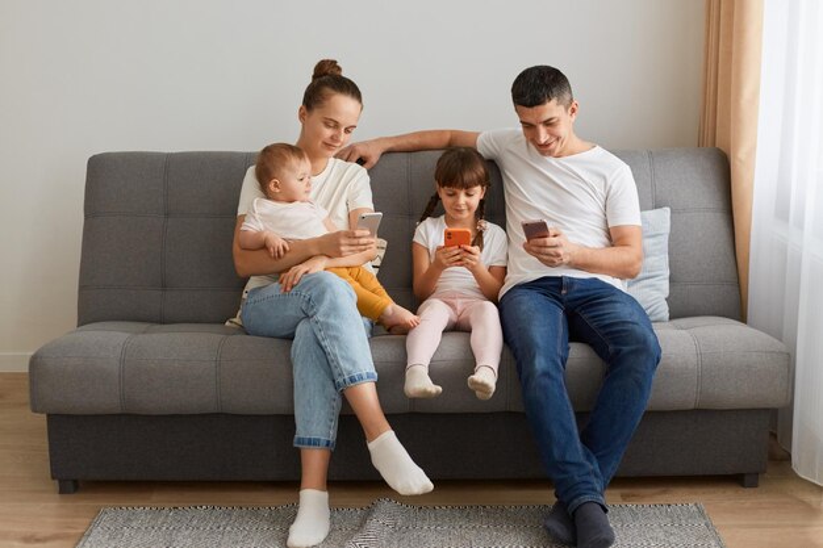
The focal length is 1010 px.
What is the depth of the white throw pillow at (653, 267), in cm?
297.9
